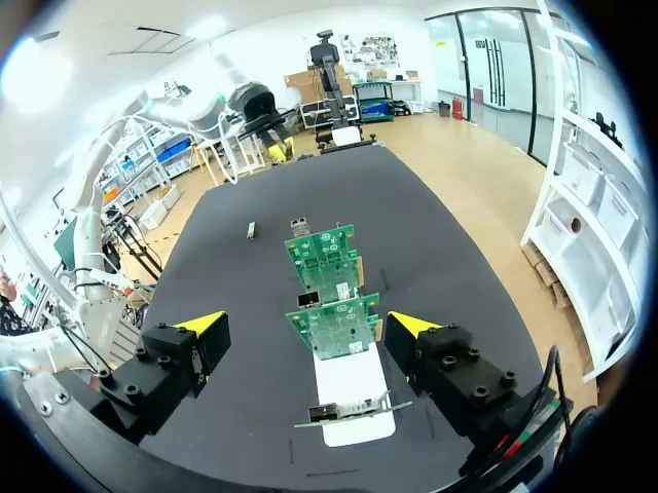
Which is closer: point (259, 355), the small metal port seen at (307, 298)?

the small metal port seen at (307, 298)

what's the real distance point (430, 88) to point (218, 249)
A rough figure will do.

approx. 493 cm

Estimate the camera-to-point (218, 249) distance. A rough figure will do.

approx. 46 cm

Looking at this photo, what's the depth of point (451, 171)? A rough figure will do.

approx. 178 cm

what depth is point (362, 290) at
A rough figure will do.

approx. 31 cm

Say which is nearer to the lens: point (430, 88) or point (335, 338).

point (335, 338)

